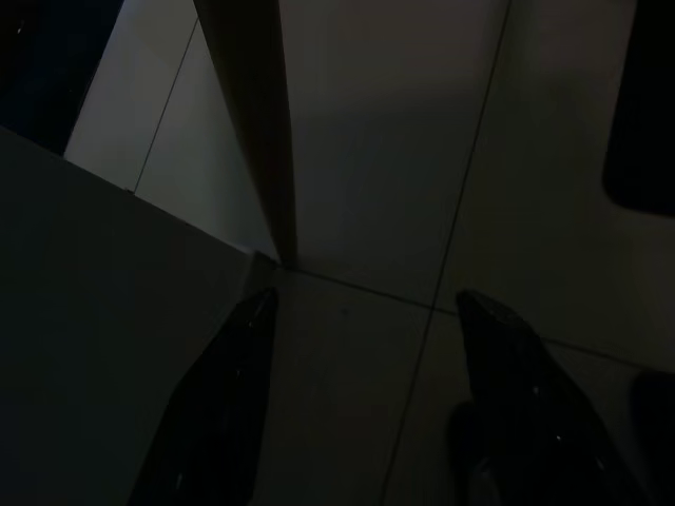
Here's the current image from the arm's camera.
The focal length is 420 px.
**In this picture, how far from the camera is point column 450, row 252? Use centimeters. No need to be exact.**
Its depth is about 69 cm.

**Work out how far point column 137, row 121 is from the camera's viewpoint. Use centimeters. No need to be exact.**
Close to 86 cm.

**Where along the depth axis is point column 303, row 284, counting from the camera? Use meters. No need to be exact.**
Depth: 0.73 m.

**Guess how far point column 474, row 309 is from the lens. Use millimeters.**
Roughly 101 mm.

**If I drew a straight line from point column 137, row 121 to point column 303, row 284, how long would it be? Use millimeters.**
Roughly 500 mm.

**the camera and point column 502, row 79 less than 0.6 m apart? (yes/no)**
no

